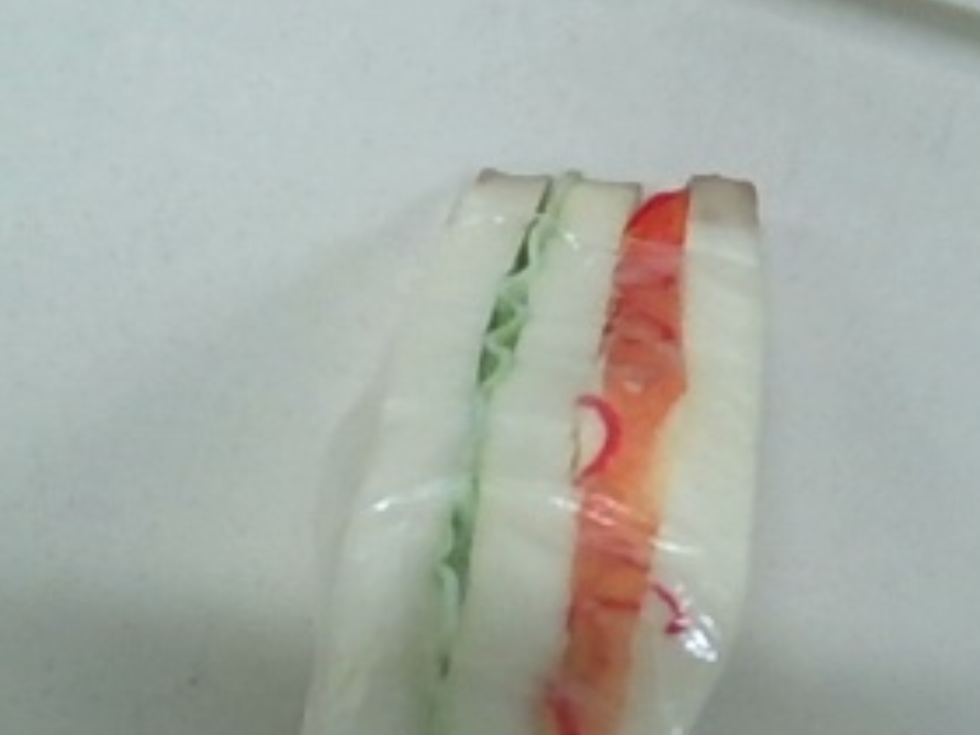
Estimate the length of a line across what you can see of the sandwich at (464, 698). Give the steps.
Real size ≈ 3.6 cm
Endpoints: (318, 676), (688, 733)
Size in the image = √((688 - 318)² + (733 - 676)²) = 374 px
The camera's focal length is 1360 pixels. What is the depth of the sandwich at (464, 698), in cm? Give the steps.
Distance = focal length × real size / size in the image = 1360 × 3.6 / 374 = 13.1 cm
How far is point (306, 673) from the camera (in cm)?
21.8
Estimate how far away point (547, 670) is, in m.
0.125
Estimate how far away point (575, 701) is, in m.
0.125
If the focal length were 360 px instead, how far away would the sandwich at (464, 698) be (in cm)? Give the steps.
Distance = focal length × real size / size in the image = 360 × 3.6 / 374 = 3.5 cm
